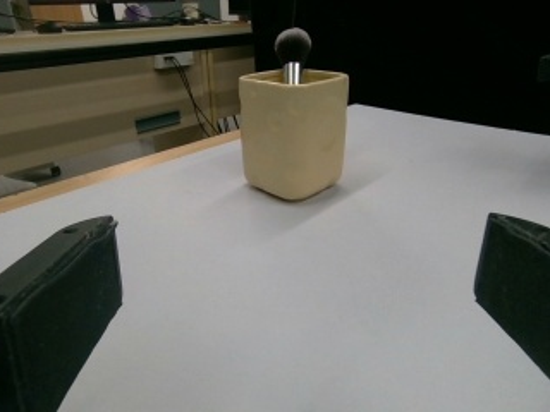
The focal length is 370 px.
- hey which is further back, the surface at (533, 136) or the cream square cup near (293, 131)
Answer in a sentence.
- Between the surface at (533, 136) and the cream square cup near (293, 131), the object deeper in the scene is the surface at (533, 136).
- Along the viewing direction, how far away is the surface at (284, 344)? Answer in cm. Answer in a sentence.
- The surface at (284, 344) lies at roughly 20.5 cm from the camera.
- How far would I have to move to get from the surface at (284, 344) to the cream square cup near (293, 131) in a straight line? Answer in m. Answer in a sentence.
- The segment joining the surface at (284, 344) and the cream square cup near (293, 131) has a length of 0.181 m.
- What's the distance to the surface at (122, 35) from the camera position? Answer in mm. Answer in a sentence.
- The z-distance from the camera to the surface at (122, 35) is 1211 mm.
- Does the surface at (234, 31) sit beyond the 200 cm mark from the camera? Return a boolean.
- False
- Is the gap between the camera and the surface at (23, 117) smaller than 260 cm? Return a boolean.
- True
